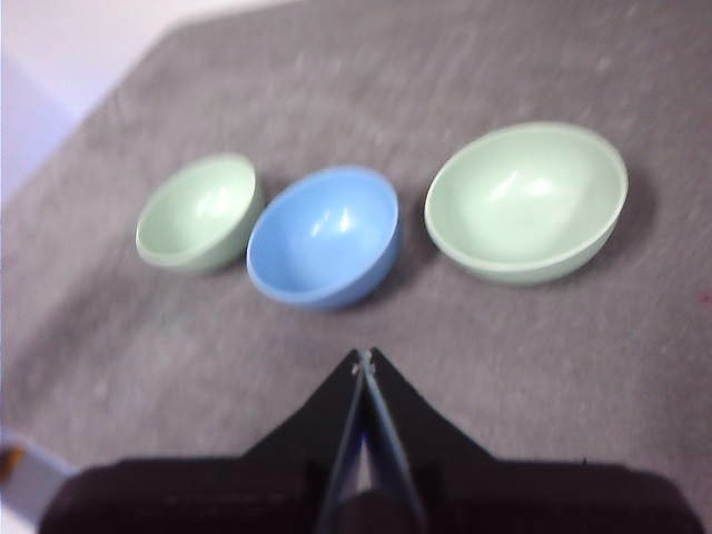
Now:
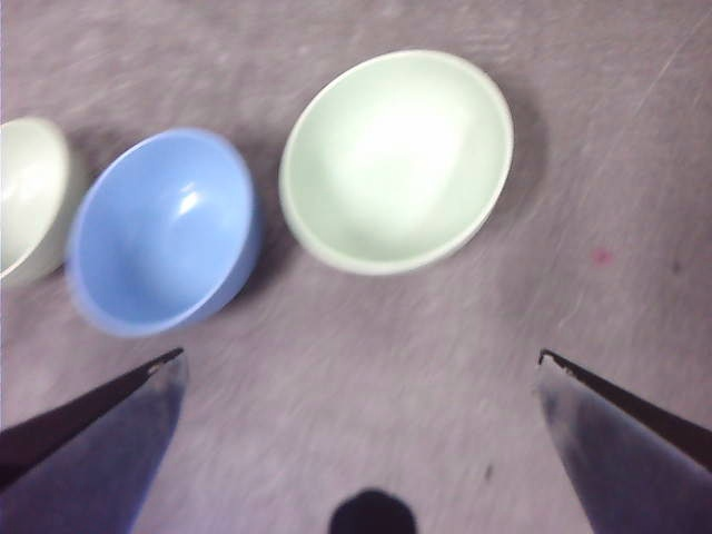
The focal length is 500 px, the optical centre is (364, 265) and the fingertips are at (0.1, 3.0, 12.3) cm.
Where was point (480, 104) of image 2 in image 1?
[599, 166]
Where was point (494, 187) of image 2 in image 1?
[609, 218]
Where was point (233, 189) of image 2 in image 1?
[380, 211]
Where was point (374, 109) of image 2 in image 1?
[505, 166]
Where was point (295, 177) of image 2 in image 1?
[435, 205]
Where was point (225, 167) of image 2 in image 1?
[379, 196]
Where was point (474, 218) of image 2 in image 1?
[589, 238]
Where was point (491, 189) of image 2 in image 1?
[605, 220]
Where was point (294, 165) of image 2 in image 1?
[437, 196]
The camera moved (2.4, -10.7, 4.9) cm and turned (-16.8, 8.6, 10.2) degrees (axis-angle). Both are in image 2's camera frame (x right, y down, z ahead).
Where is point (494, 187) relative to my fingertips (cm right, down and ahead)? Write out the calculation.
Match in image 1: (609, 218)
Lens distortion: small
Without the rotation = (609, 218) rotated by (16.8, -8.6, -10.2) degrees = (512, 31)
Parallax in y = 31 − 187 = -156 px
Pixels from centre = 31 − 265 = -234 px
Depth = (focal length × move down − pixels from centre × move ahead) ÷ parallax = (500 × (-10.7) − (-234) × 4.9) ÷ (-156) = (-5350 − (-1146.6)) ÷ (-156) = -4203.4 ÷ (-156) = 26.9 cm
Right of the camera = (x − centre x) × depth ÷ focal length = (494 − 364) × 26.9 ÷ 500 = 7.0 cm
Down from the camera = (y − centre y) × depth ÷ focal length = (187 − 265) × 26.9 ÷ 500 = -4.2 cm
Offset = (right, down, depth) − fingertips = (7.0, -4.2, 26.9) − (0.1, 3.0, 12.3) = (6.9, -7.2, 14.6) cm
Would closing now pinch that exact spot? no
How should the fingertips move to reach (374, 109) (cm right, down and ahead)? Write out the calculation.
Match in image 1: (505, 166)
Lens distortion: small
Without the rotation = (505, 166) rotated by (16.8, -8.6, -10.2) degrees = (403, -14)
Parallax in y = -14 − 109 = -123 px
Pixels from centre = -14 − 265 = -279 px
Depth = (focal length × move down − pixels from centre × move ahead) ÷ parallax = (500 × (-10.7) − (-279) × 4.9) ÷ (-123) = (-5350 − (-1367.1)) ÷ (-123) = -3982.9 ÷ (-123) = 32.4 cm
Right of the camera = (x − centre x) × depth ÷ focal length = (374 − 364) × 32.4 ÷ 500 = 0.6 cm
Down from the camera = (y − centre y) × depth ÷ focal length = (109 − 265) × 32.4 ÷ 500 = -10.1 cm
Offset = (right, down, depth) − fingertips = (0.6, -10.1, 32.4) − (0.1, 3.0, 12.3) = (0.5, -13.1, 20.1) cm
Would closing now pinch that exact spot? no
